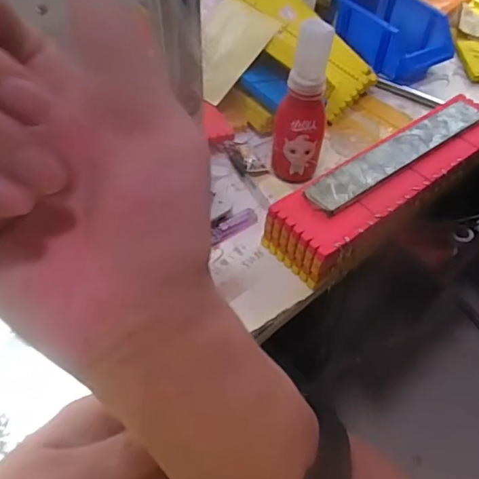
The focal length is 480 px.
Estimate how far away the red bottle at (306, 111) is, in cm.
54.1
